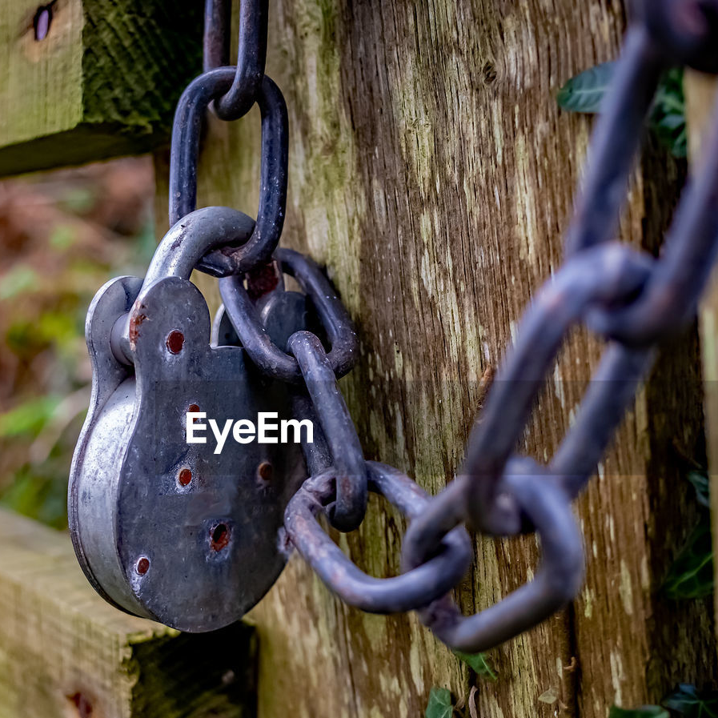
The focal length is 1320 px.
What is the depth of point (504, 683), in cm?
36.6
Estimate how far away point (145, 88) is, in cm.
43.0
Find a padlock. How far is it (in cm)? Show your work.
Position in the image: (148, 460)
Edge pixels: (179, 220), (182, 629)
Apparent size = √((182 - 179)² + (629 - 220)²) = 409 px
Physical size ≈ 10.9 cm
Distance from the camera = focal length × physical size / apparent size = 1320 × 10.9 / 409 = 35.2 cm
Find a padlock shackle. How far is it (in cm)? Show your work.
Position in the image: (195, 242)
Edge pixels: (139, 293), (245, 213)
Apparent size = √((245 - 139)² + (293 - 213)²) = 133 px
Physical size ≈ 3.5 cm
Distance from the camera = focal length × physical size / apparent size = 1320 × 3.5 / 133 = 34.7 cm
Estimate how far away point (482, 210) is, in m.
0.349
